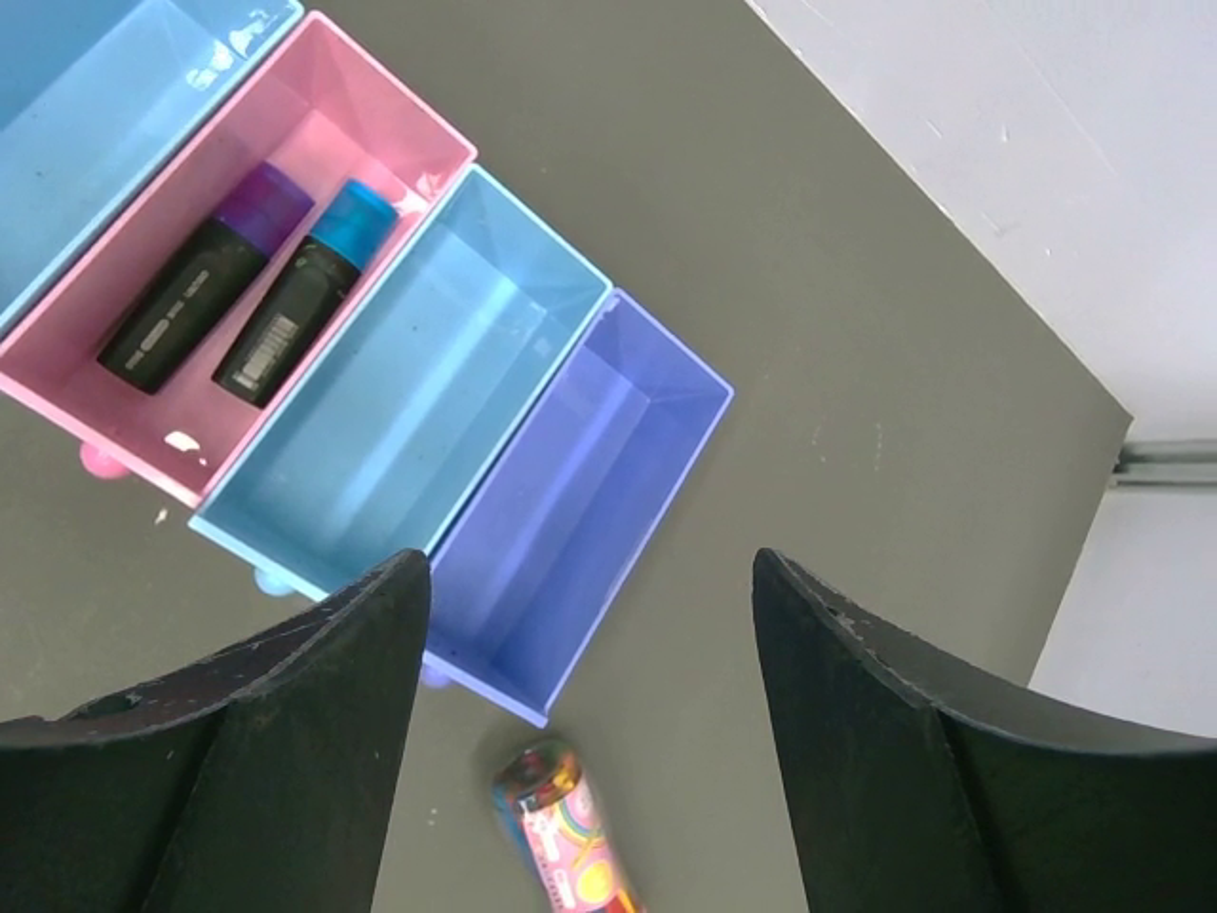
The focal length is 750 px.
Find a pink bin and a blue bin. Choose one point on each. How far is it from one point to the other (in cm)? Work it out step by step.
Pink bin: at (324, 113), depth ≈ 32.7 cm
Blue bin: at (386, 436), depth ≈ 33.9 cm
Offset across the image ≈ 14.5 cm
Depth offset = 33.9 − 32.7 = 1.2 cm
Straight-line distance = √(offset across the image² + depth offset²) = √(14.5² + 1.2²) = 14.5 cm
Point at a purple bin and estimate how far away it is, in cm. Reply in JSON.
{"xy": [535, 562], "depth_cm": 36.9}
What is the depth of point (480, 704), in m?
0.360
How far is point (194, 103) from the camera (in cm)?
30.8
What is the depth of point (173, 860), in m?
0.061
